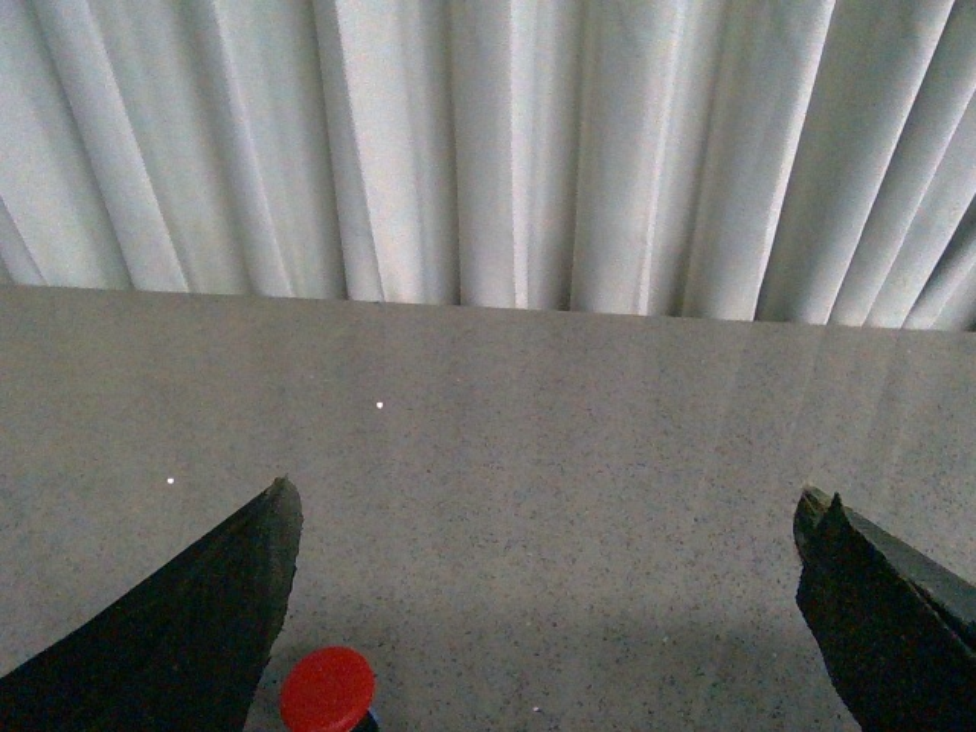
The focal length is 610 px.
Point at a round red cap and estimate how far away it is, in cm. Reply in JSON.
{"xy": [328, 691], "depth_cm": 24.7}
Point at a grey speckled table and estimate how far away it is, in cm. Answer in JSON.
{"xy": [534, 414], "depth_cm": 54.1}
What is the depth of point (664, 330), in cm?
68.9
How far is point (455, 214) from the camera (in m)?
0.69
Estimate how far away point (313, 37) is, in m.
0.57
